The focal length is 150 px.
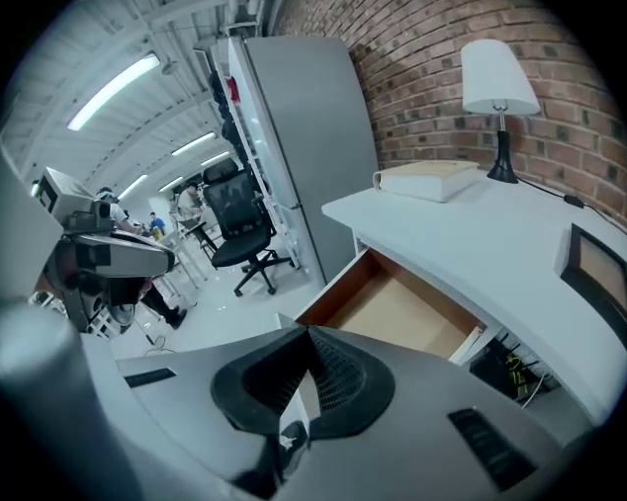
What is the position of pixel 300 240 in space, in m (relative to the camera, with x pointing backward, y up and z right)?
(-0.866, 0.058, -0.078)

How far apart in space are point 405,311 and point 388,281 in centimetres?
9.8

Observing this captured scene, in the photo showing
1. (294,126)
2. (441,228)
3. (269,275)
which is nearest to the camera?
(441,228)

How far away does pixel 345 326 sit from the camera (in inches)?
15.04

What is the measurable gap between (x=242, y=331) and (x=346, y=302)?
967mm

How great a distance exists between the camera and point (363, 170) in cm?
71.6

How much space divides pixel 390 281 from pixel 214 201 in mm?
1545

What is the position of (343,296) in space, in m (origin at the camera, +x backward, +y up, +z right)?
(-0.409, -0.132, 0.085)

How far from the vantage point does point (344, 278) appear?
0.38 m

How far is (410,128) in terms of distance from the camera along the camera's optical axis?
502 mm

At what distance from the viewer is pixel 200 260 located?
244.5 cm

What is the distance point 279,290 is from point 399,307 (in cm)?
108.6

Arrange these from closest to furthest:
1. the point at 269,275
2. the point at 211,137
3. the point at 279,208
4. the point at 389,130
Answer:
the point at 389,130 < the point at 279,208 < the point at 269,275 < the point at 211,137

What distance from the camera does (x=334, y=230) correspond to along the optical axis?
2.627 feet

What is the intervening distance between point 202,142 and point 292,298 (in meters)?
4.46

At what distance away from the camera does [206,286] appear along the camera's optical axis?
1.67 m

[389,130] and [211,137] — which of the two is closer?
[389,130]

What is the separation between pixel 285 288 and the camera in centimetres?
126.3

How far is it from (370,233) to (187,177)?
5756mm

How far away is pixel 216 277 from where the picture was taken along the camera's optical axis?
5.814 ft

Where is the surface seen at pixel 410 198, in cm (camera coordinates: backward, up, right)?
(-23.9, 9.7, 17.9)

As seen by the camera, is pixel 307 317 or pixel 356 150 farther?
pixel 356 150

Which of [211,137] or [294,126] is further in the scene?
[211,137]
